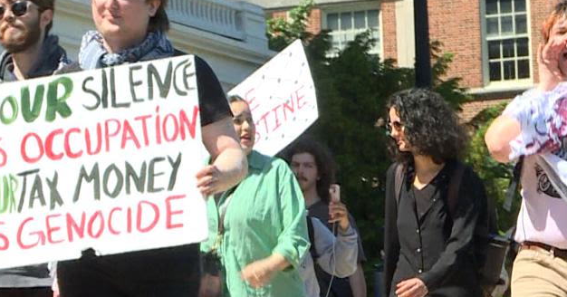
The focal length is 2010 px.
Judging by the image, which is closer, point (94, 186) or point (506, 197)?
point (94, 186)

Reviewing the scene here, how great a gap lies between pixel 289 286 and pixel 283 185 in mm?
466

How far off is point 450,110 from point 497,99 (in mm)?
42910

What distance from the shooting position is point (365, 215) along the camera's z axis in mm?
28734

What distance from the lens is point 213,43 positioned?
29.9 metres

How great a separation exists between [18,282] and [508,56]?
45.0 m

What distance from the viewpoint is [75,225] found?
666cm

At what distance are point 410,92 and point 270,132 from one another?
1.55 m

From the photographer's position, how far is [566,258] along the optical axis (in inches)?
300

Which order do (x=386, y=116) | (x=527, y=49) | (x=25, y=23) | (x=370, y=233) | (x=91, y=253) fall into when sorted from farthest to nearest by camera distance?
(x=527, y=49) > (x=370, y=233) > (x=386, y=116) > (x=25, y=23) > (x=91, y=253)

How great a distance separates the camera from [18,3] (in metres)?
8.06

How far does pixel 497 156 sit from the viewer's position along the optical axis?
7681 millimetres

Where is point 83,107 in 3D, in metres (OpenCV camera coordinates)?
(-0.68, -0.14, 6.80)

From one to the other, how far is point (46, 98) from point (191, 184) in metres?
0.66

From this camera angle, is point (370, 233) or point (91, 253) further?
point (370, 233)

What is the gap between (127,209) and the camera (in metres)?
6.59

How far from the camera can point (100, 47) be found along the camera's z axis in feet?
22.8

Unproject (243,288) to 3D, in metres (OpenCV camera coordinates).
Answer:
(-0.18, 0.62, 8.95)

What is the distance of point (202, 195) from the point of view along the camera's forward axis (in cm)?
652

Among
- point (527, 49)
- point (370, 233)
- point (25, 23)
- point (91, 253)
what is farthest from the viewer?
point (527, 49)

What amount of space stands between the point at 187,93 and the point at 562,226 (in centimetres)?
177

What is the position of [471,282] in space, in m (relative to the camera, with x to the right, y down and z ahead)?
(0.91, 0.65, 9.68)

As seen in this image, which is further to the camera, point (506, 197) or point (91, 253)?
point (506, 197)
